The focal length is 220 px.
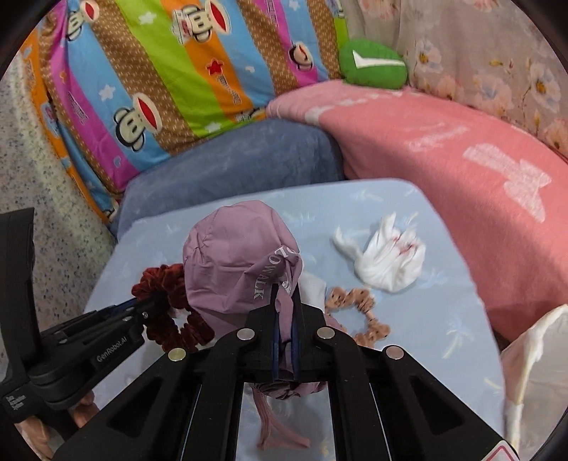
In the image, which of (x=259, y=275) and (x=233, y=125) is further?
(x=233, y=125)

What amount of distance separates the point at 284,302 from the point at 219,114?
88.2 cm

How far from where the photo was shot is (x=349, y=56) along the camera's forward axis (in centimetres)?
77.1

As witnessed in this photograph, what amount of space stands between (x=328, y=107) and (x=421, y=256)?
0.585 m

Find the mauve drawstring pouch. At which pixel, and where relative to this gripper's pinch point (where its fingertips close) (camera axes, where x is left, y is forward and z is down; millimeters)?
[238, 262], offset (28, -5, -23)

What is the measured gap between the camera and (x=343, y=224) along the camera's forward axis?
1.013 ft

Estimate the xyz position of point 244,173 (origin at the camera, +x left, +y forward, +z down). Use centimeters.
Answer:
(11.2, 57.0, -17.5)

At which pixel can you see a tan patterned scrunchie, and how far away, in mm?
(359, 308), 212 mm

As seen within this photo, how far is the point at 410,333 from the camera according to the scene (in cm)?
18.3

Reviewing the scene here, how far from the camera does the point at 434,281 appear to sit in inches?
8.45

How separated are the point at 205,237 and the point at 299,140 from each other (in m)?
0.554

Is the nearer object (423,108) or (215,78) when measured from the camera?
(423,108)

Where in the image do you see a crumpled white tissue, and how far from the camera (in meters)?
(386,262), 0.230 meters

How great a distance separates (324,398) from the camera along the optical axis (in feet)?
0.527

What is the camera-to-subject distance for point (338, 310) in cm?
22.2

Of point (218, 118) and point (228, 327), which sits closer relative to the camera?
point (228, 327)

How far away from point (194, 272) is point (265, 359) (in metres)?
0.082

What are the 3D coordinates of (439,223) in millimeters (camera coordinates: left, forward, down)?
(-233, 274, -22)

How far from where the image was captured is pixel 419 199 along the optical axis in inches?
12.50

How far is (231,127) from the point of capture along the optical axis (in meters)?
0.831
